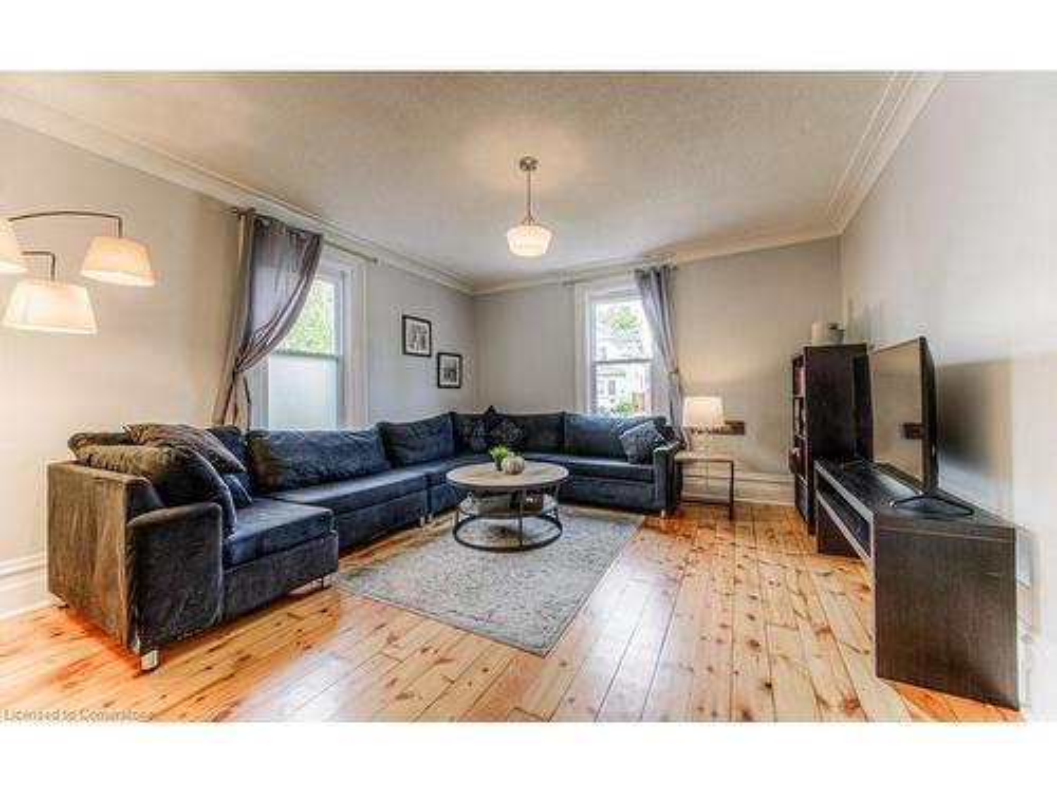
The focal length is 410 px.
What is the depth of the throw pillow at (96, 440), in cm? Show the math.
Edge pixels: (67, 444), (129, 435)
Real size ≈ 33.4 cm
Size in pixels = √((129 − 67)² + (444 − 435)²) = 63 px
Distance = focal length × real size / size in pixels = 410 × 33.4 / 63 = 217.4 cm
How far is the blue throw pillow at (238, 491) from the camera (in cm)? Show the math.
Edge pixels: (229, 473), (245, 507)
Real size ≈ 22.1 cm
Size in pixels = √((245 − 229)² + (507 − 473)²) = 38 px
Distance = focal length × real size / size in pixels = 410 × 22.1 / 38 = 238.4 cm
